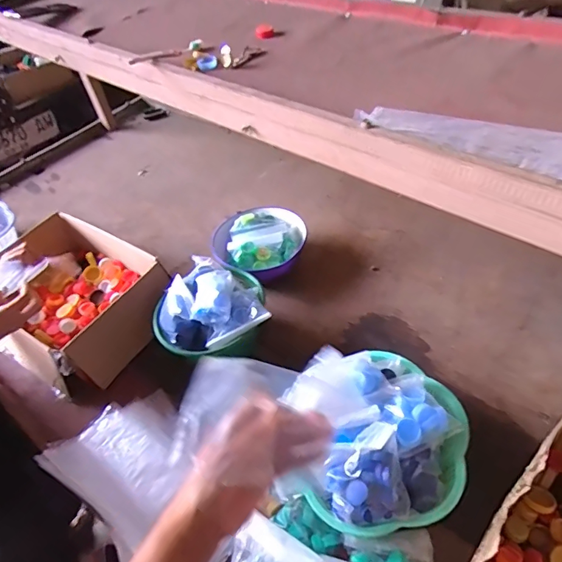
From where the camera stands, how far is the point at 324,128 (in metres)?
0.58

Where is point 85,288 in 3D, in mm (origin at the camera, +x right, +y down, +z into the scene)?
(-435, 17, 984)

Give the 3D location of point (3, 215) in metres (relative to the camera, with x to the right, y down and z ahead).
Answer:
(-0.713, -0.168, 1.135)

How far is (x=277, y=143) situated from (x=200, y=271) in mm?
302

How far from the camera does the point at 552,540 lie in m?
0.56

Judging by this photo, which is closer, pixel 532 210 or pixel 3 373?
pixel 532 210

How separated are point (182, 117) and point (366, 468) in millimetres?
1442

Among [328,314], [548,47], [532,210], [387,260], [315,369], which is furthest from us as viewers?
[387,260]

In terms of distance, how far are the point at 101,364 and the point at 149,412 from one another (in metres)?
0.13

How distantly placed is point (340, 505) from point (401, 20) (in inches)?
31.90

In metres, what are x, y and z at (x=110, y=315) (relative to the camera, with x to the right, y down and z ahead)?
(-0.305, 0.061, 0.791)

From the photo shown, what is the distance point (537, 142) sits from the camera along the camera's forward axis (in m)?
0.51

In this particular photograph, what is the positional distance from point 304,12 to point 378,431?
2.739ft

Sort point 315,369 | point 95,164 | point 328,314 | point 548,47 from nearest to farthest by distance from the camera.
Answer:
point 315,369 < point 548,47 < point 328,314 < point 95,164

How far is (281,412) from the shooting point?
384 mm

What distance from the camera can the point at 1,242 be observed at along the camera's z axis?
3.548 ft

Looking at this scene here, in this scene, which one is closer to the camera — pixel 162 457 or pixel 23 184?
pixel 162 457

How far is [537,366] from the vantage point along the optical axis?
74.7cm

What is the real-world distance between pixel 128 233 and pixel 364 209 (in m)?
0.64

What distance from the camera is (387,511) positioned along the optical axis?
21.22 inches

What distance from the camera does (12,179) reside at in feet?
4.54

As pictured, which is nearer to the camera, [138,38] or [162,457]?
[162,457]

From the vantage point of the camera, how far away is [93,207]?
1318mm
